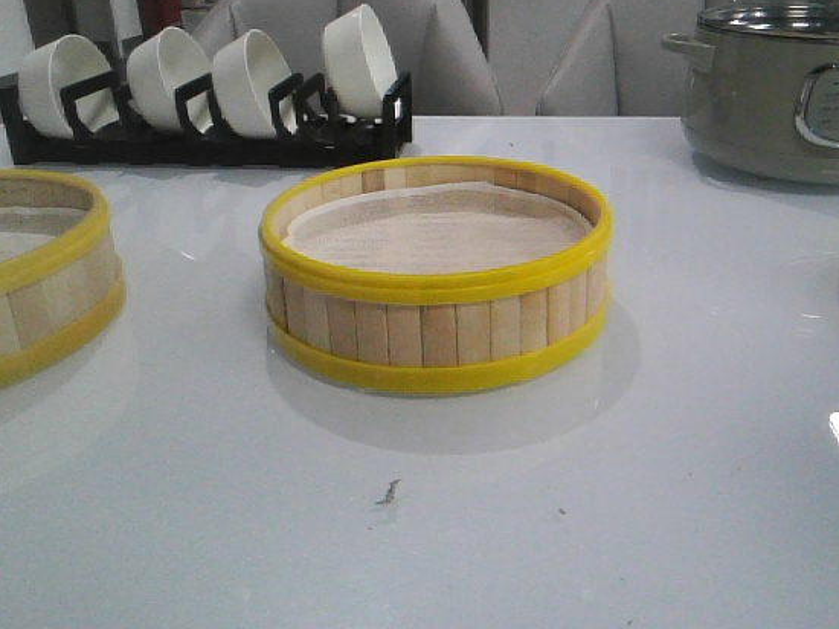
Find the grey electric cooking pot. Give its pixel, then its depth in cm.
(829, 81), 63.1 cm
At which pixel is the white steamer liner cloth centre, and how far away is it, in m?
(409, 229), 0.543 m
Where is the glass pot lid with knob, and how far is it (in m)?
(833, 2), 0.701 m
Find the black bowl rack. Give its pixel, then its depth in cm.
(95, 118), 85.2 cm
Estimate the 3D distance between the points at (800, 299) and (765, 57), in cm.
25.5
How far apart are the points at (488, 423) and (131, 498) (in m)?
0.169
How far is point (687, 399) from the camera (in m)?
0.405
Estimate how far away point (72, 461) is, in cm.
35.7
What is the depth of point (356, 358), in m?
0.400
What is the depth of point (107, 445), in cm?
37.0
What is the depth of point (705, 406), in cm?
39.8
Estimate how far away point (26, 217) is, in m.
0.552
